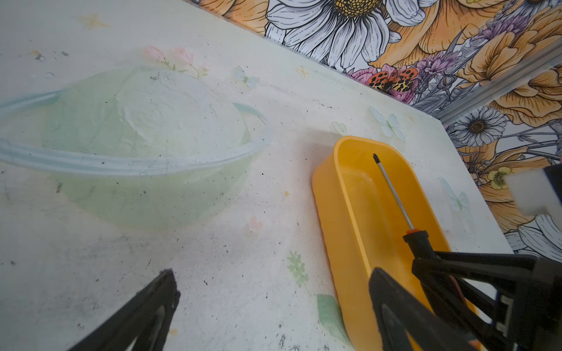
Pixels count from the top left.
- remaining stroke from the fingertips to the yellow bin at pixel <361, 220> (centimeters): 17
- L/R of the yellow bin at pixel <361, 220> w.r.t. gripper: right
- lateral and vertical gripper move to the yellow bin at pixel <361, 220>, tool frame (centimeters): right: 13, then down: 11
